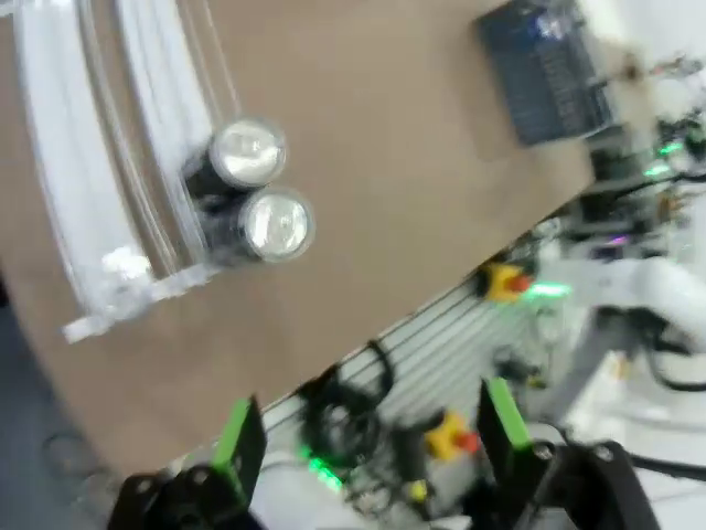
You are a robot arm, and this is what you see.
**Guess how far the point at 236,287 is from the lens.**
40.5 centimeters.

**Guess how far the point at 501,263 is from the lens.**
84.3 centimeters.

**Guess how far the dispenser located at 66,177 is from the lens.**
29.3 centimeters.

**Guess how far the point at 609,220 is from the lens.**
242.3 centimeters.

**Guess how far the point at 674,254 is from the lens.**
206.0 centimeters.

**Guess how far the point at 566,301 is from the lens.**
89.4 centimeters.

